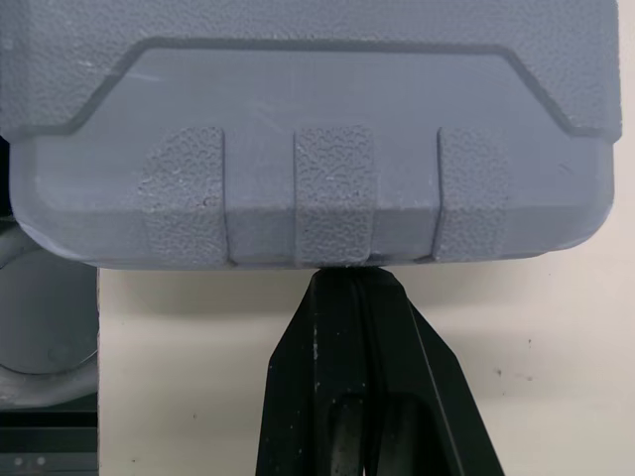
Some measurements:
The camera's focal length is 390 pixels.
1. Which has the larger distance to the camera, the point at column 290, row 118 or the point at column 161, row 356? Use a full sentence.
Comparing how far the point at column 290, row 118 and the point at column 161, row 356 are from the camera, the farther is the point at column 161, row 356.
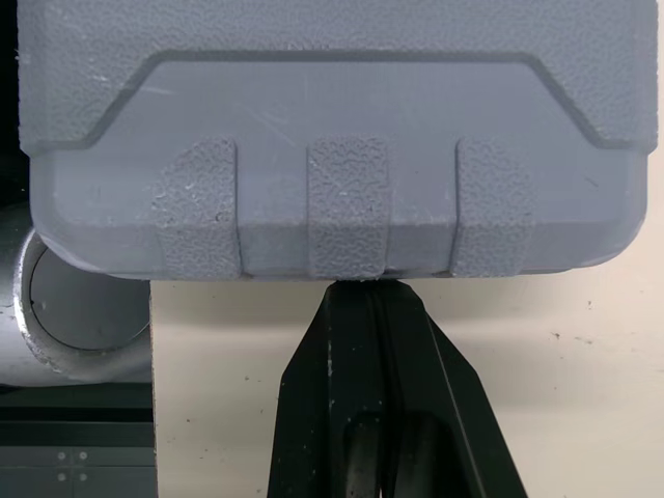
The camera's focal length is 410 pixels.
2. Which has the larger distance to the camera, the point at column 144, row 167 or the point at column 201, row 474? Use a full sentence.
Comparing how far the point at column 144, row 167 and the point at column 201, row 474 are from the camera, the farther is the point at column 201, row 474.
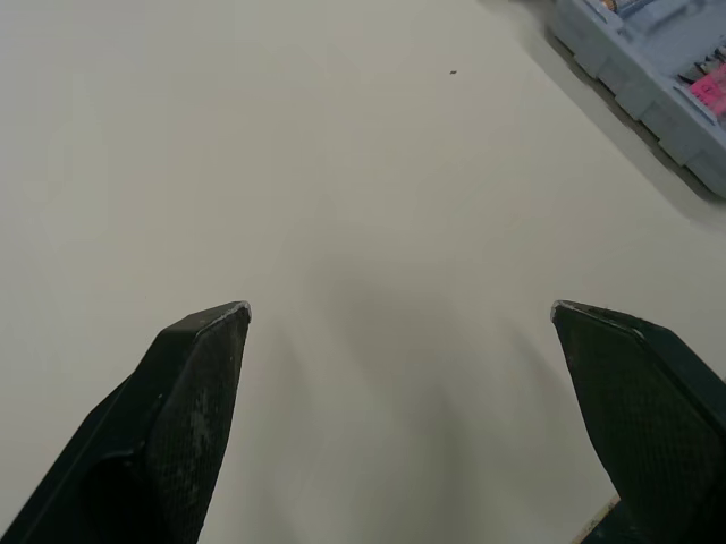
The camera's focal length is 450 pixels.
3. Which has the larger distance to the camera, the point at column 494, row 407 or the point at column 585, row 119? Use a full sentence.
Comparing how far the point at column 494, row 407 and the point at column 585, row 119 are from the camera, the farther is the point at column 585, row 119.
